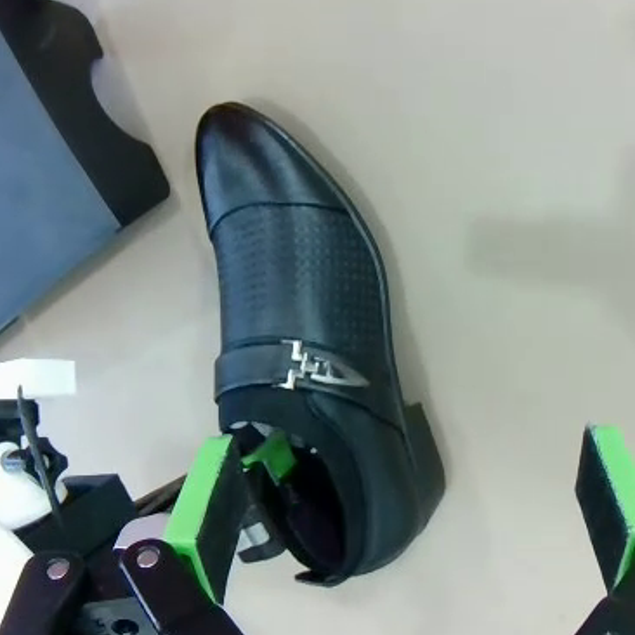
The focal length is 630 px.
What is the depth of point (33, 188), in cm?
35.4
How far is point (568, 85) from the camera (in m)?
0.307
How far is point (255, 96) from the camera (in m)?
0.369
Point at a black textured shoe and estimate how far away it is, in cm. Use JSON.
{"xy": [304, 373], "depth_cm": 30.0}
